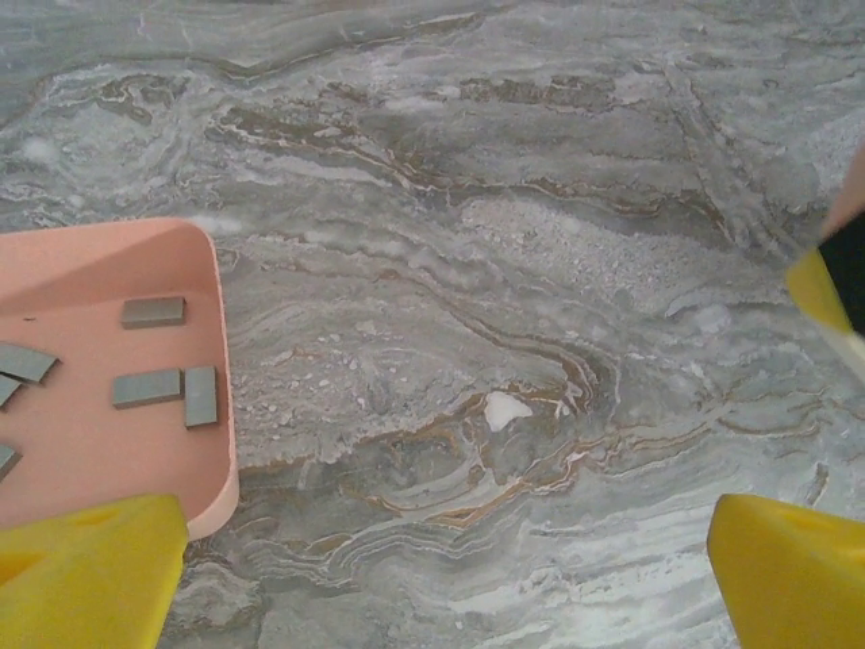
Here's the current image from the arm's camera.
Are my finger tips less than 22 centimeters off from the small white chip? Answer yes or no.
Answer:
yes
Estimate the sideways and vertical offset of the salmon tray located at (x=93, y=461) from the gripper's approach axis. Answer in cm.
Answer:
left by 13.9 centimeters, down by 6.7 centimeters
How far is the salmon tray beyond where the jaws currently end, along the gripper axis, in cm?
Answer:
roughly 9.4 centimeters
